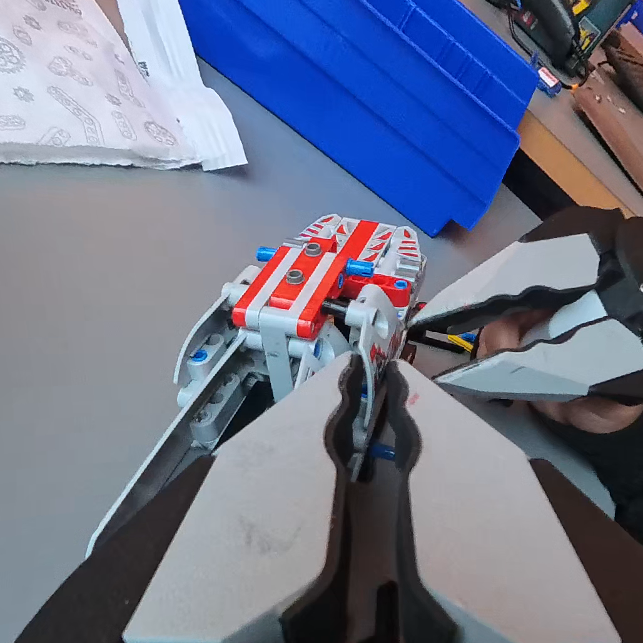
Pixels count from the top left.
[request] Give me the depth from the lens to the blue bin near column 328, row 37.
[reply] 377 mm
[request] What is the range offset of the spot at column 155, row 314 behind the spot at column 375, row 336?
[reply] 104 mm
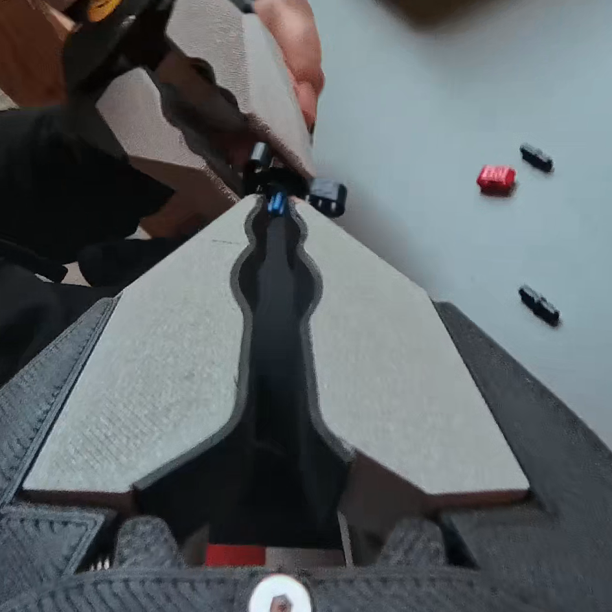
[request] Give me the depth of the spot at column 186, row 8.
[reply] 182 mm
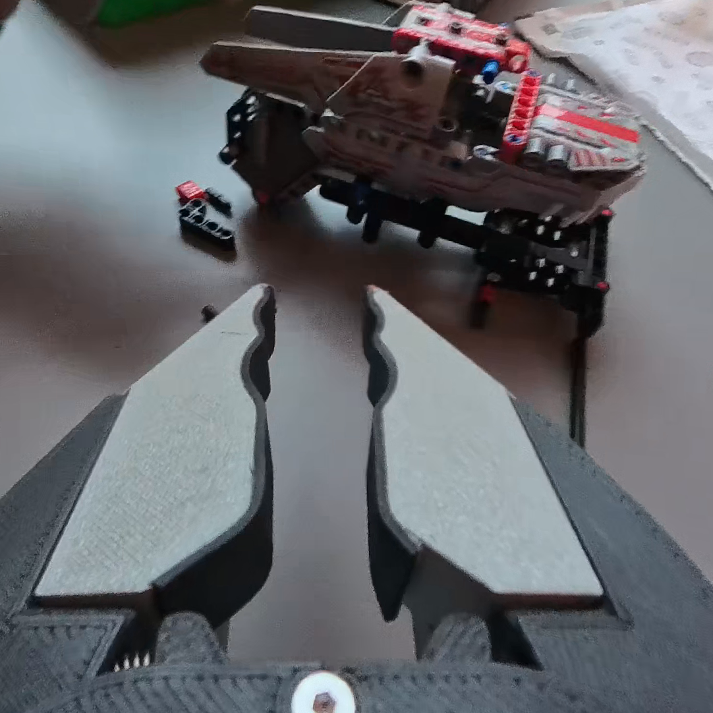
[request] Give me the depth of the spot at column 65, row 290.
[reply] 220 mm
